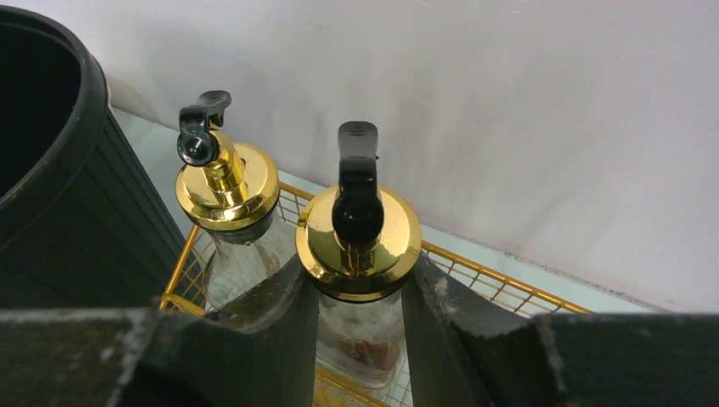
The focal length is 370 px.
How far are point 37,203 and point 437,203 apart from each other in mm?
366

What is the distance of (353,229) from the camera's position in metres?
0.090

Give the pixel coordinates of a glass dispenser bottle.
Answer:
[358,229]

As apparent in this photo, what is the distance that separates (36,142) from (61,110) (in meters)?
0.053

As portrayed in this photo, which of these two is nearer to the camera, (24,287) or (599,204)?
(24,287)

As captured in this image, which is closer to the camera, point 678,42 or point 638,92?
point 678,42

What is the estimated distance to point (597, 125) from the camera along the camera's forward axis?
0.287 m

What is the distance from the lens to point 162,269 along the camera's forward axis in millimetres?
298

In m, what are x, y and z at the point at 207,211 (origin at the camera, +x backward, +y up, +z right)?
(-0.123, -0.002, -0.052)

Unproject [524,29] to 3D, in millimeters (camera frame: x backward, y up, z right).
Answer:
(-255, 124, 114)

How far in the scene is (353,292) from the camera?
9.9 centimetres

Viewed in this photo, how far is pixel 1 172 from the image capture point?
0.316m

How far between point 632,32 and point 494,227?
24.6 cm

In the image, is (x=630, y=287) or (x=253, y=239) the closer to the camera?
(x=253, y=239)

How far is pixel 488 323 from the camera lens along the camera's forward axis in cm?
6.7

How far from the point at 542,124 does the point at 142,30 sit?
0.439 meters

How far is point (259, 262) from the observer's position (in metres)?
0.160

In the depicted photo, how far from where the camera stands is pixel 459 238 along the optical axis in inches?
18.39

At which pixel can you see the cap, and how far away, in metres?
(360, 292), 0.100 metres
